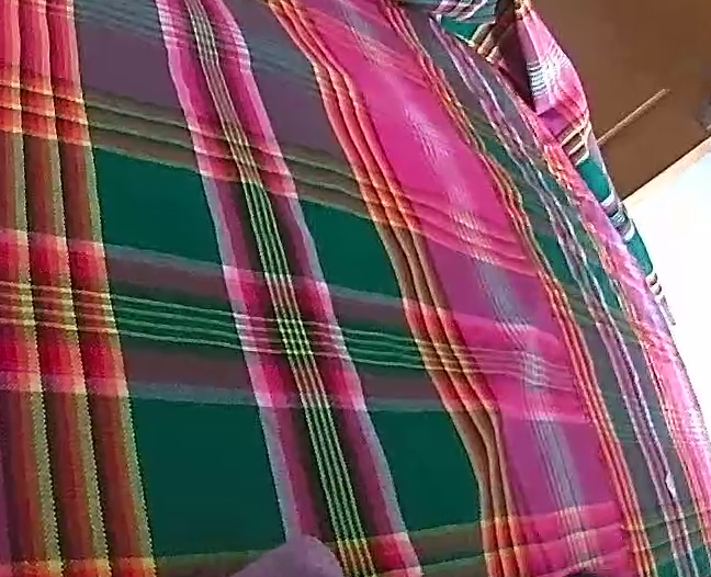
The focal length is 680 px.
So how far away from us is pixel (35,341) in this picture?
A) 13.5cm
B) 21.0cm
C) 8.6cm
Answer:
A
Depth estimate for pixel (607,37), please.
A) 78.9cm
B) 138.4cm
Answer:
B
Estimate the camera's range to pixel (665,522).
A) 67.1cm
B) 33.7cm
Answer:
B
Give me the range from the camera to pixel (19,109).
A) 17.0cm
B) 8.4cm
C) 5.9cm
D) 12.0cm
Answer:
A
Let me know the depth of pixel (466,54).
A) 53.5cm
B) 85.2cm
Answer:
A
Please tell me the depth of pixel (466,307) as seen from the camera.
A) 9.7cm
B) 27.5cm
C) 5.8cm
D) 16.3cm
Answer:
B
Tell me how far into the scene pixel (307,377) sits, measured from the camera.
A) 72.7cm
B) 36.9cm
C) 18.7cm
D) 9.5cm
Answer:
C
